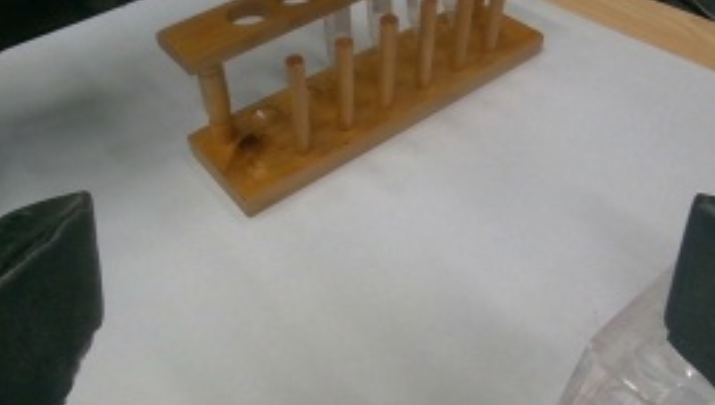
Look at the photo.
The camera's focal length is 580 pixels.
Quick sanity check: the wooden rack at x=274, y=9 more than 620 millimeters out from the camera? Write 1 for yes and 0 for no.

0

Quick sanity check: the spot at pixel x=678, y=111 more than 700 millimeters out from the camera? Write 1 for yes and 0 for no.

0

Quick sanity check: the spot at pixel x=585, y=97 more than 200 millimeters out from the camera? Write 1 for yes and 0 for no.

1

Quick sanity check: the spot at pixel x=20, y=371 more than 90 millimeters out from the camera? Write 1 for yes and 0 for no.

0

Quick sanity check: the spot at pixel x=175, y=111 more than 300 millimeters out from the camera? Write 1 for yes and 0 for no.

1

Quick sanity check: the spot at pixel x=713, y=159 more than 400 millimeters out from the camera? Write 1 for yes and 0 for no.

0

